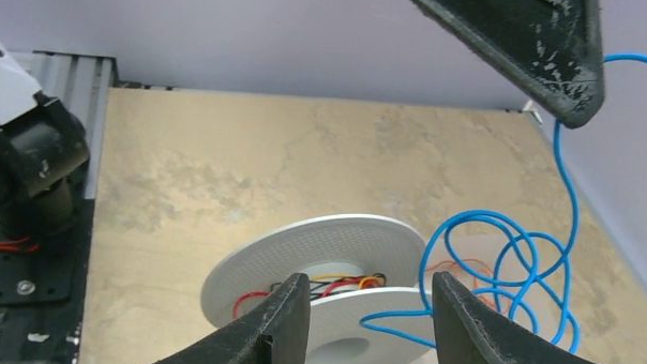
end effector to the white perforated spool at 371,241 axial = 142 mm
